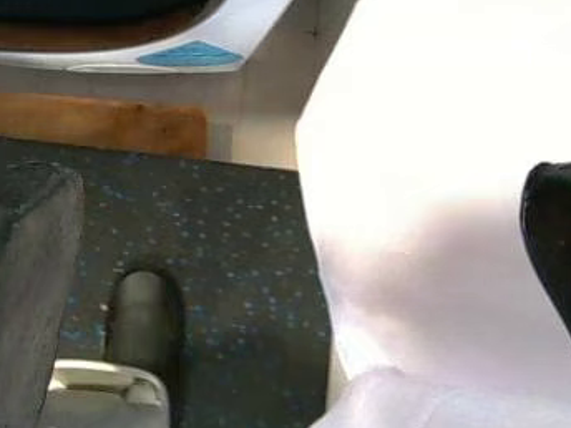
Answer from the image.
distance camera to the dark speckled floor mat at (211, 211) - 64cm.
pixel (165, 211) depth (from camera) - 63cm.
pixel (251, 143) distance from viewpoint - 81cm.
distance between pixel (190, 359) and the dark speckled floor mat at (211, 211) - 14cm.
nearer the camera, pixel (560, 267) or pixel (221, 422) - Pixel (560, 267).
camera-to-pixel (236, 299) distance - 65cm.
